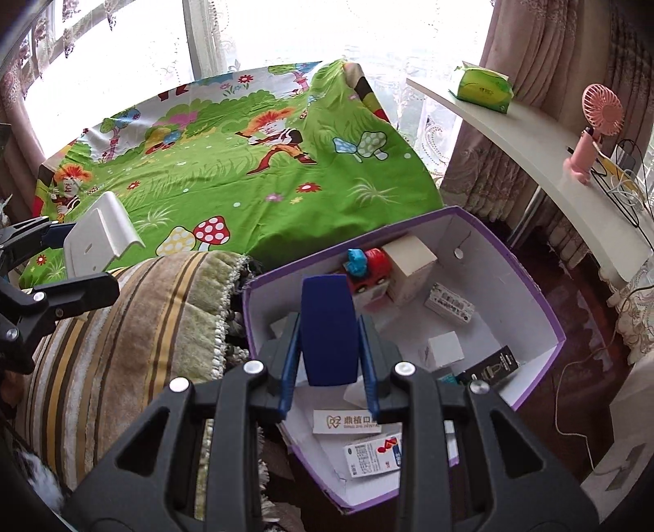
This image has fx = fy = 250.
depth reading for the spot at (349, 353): 9.5 cm.
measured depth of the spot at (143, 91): 49.7 cm.
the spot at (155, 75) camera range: 48.2 cm.
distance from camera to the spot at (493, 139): 32.3 cm.
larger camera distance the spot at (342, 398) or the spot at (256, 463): The spot at (342, 398).
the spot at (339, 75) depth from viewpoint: 42.0 cm.
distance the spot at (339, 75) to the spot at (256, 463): 56.3 cm.
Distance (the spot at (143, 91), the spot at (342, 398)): 94.3 cm.
